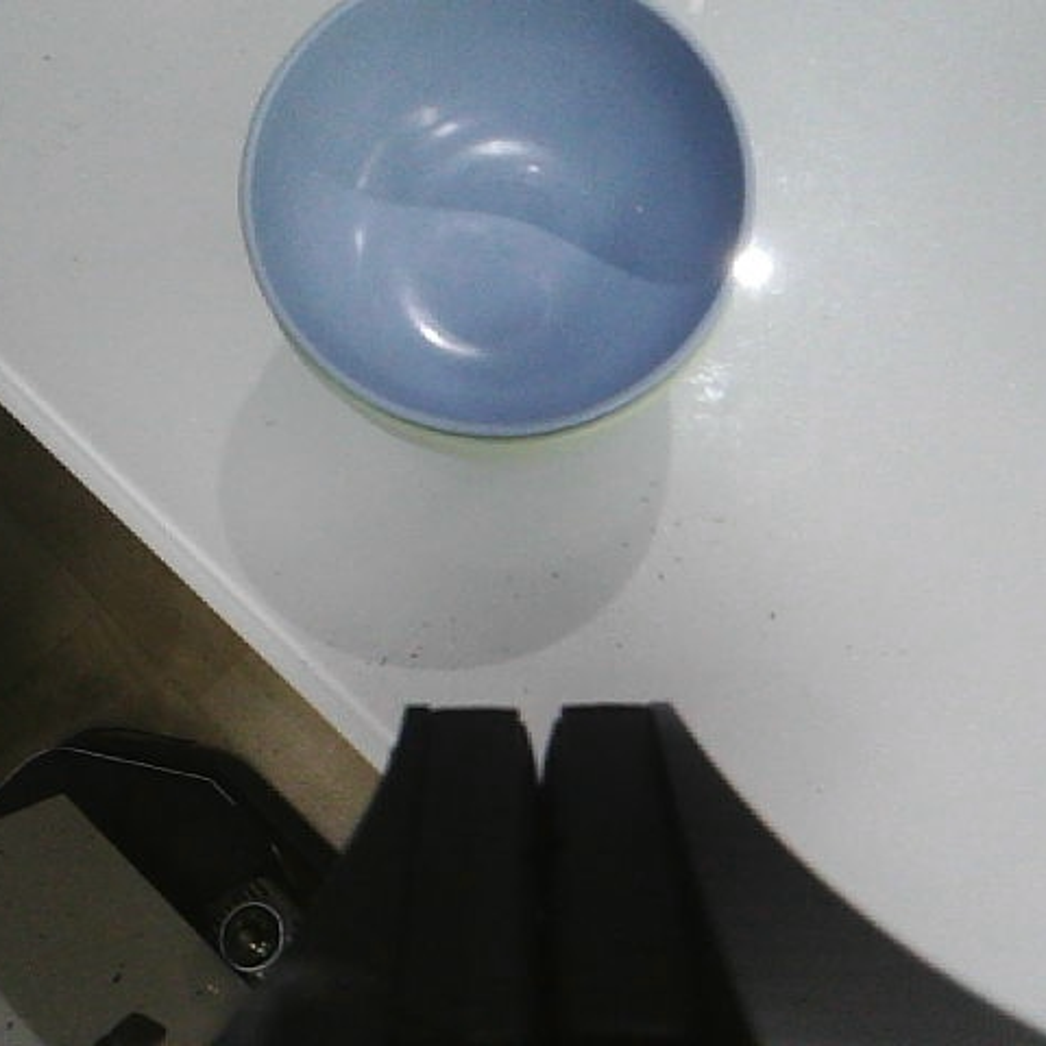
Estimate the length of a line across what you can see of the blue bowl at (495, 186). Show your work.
Real size: about 13.2 cm
Edges: (242, 217), (742, 217)
Size in the image = 742 - 242 = 500 px
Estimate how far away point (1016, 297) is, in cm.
35.5
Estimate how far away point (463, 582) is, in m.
0.324
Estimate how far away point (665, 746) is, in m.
0.104
